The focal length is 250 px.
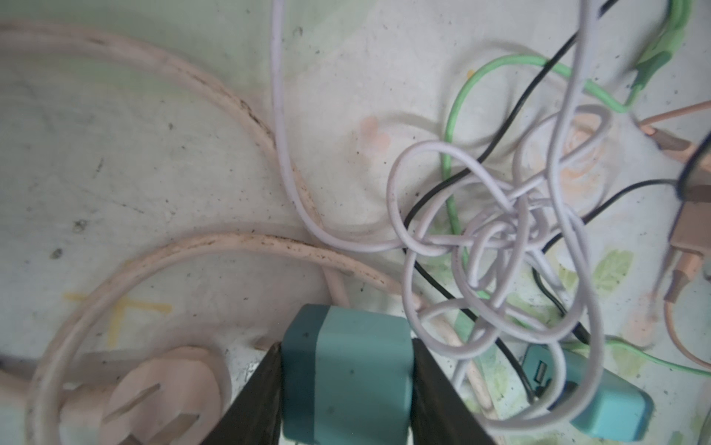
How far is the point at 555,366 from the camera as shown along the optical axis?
110 mm

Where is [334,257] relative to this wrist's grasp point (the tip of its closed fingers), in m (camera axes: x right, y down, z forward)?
(-0.004, -0.034, 0.013)

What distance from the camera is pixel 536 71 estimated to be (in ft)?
0.44

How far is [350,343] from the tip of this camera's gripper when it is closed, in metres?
0.02

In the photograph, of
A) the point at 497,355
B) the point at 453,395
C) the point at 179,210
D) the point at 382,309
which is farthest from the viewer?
the point at 497,355

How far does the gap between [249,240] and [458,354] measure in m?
0.09

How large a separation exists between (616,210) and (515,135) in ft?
0.34

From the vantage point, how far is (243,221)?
10.2cm

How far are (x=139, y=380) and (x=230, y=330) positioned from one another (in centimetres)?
3.1

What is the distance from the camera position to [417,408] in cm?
7.9

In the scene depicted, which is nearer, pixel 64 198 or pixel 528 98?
pixel 64 198

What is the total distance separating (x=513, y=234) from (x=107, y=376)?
17.0 centimetres

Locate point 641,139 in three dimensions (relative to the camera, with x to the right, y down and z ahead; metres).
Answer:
(0.197, -0.046, 0.167)

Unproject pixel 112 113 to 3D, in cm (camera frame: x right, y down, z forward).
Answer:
(-8.1, -3.2, 8.6)

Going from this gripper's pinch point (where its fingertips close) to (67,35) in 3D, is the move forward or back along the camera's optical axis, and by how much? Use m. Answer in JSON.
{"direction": "back", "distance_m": 0.020}

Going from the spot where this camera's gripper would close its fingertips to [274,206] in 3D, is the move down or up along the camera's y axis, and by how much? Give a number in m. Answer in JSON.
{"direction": "up", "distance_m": 0.054}

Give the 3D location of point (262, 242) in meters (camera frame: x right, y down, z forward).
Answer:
(-0.032, 0.010, 0.096)

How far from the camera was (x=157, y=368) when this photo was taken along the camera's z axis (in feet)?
0.28

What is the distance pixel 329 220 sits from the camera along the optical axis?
0.371 ft

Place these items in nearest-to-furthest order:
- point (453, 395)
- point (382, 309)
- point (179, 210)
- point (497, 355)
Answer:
1. point (453, 395)
2. point (179, 210)
3. point (382, 309)
4. point (497, 355)

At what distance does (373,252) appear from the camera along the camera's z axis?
0.11 meters

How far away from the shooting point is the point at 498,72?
0.421 feet

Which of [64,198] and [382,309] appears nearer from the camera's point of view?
[64,198]

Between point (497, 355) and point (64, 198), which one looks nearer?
point (64, 198)

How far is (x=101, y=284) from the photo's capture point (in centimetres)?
8.7

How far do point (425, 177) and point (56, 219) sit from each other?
14.5cm
